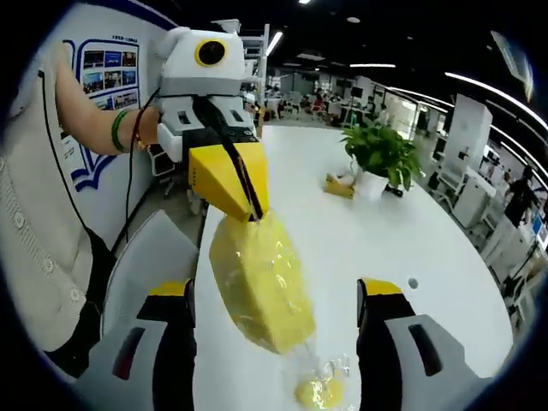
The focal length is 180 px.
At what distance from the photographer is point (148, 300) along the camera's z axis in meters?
0.070

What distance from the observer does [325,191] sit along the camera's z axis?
0.744 meters

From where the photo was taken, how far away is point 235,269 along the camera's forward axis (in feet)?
0.307

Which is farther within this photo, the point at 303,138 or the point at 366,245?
the point at 303,138

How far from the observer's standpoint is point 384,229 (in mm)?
575

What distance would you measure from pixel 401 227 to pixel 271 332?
70.9 centimetres

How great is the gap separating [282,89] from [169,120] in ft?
21.449

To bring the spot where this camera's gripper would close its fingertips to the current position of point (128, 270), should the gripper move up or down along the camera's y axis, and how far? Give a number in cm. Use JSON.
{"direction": "down", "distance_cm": 7.9}

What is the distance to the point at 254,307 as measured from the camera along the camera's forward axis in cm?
8.2

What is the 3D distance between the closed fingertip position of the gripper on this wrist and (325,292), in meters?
0.328

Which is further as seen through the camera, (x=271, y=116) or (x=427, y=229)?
(x=271, y=116)

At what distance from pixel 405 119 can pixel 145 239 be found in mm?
6417

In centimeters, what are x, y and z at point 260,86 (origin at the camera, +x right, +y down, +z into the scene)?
(-17.6, -140.6, 185.3)

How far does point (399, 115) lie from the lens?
4.279m

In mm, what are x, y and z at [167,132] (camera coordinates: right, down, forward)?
(-72, -47, 99)

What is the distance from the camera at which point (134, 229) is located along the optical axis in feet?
4.775

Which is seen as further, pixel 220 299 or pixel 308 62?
pixel 308 62

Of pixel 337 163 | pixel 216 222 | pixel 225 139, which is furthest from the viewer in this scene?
pixel 337 163

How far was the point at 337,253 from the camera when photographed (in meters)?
0.490

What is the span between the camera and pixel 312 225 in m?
0.581

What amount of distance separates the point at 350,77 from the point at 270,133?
17.493 feet

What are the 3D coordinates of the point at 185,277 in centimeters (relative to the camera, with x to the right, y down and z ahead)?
(-23.0, 19.3, 39.4)

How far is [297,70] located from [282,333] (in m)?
6.699

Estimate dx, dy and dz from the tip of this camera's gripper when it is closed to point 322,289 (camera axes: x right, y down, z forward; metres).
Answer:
(0.104, 0.158, 0.268)

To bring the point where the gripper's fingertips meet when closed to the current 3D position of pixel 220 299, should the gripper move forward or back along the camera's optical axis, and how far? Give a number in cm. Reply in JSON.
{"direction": "forward", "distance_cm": 23.5}

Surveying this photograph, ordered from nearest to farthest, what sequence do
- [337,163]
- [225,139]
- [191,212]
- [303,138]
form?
[225,139] → [337,163] → [303,138] → [191,212]

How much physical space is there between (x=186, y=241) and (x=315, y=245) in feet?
1.203
